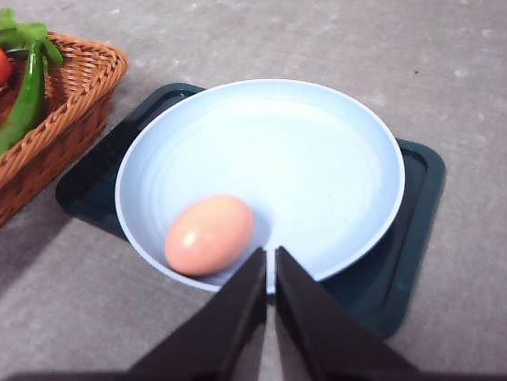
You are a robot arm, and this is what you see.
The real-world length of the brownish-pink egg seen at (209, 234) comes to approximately 6 centimetres.
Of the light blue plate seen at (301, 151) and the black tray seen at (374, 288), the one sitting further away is the light blue plate.
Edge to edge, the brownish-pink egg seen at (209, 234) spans 4 centimetres.
